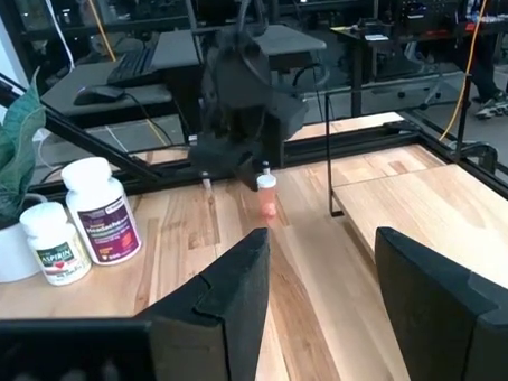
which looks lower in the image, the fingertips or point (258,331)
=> Point (258,331) is lower in the image.
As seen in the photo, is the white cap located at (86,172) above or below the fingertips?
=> The white cap located at (86,172) appears above the fingertips in the photo.
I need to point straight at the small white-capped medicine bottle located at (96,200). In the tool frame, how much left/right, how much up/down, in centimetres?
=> You'd move 24.2 cm left and 11.4 cm down.
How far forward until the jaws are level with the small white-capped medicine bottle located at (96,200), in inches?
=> 11.4 in.
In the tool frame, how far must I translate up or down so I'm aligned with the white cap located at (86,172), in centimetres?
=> Shift 8.3 cm down.
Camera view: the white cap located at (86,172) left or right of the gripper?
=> The white cap located at (86,172)? left.
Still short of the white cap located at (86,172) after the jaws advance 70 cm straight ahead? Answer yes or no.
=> No
